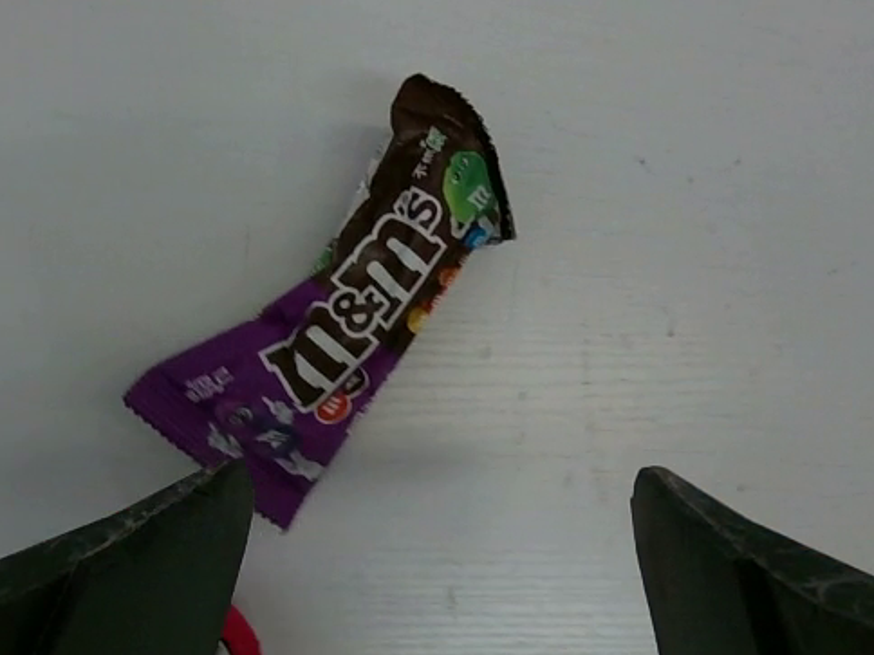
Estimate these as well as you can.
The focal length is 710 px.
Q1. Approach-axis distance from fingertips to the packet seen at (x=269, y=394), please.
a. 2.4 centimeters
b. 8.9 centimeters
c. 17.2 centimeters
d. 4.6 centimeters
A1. d

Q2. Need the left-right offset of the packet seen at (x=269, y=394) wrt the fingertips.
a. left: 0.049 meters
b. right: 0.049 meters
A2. a

